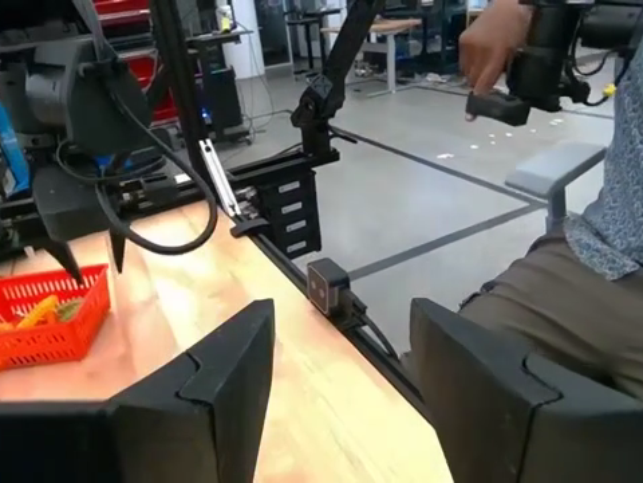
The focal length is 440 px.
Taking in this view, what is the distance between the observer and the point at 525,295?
0.58m

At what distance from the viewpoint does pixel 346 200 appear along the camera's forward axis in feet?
9.20

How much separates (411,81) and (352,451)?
5.90 metres

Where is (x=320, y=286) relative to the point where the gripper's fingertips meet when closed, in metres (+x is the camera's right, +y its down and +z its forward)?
(-0.007, 0.026, 0.340)

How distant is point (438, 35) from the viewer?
18.251ft

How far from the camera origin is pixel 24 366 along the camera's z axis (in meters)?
0.44

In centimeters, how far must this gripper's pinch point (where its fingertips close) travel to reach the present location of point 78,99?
26.3

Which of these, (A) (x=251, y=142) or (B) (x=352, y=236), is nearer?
(B) (x=352, y=236)

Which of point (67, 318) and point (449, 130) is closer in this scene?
point (67, 318)

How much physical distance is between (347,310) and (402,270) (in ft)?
5.40

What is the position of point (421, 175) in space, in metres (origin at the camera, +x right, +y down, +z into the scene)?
(0.688, -0.459, 3.040)

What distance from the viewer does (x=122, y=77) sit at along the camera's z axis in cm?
30.1

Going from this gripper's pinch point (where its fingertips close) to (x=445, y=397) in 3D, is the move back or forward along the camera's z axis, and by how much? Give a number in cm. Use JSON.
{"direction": "back", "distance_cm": 2.3}

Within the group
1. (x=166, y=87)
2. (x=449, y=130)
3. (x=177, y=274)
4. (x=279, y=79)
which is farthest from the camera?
(x=279, y=79)

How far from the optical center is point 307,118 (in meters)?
0.86

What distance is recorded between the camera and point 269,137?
3.93 metres

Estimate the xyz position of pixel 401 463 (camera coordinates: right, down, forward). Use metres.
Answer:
(0.057, 0.160, 0.313)

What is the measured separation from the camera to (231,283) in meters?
0.54

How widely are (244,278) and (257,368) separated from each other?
0.47 meters

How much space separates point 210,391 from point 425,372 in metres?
0.05

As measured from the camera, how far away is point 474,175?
2.92 metres

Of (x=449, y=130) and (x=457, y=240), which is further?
(x=449, y=130)

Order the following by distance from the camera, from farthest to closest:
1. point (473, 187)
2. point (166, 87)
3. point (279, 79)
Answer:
1. point (279, 79)
2. point (473, 187)
3. point (166, 87)

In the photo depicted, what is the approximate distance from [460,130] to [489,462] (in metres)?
4.00

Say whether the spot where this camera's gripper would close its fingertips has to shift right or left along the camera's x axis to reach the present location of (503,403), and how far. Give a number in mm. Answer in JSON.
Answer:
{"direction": "right", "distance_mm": 22}

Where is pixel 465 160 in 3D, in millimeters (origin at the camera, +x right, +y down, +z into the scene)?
(1033, -583, 3163)

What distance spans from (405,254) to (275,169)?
1408mm
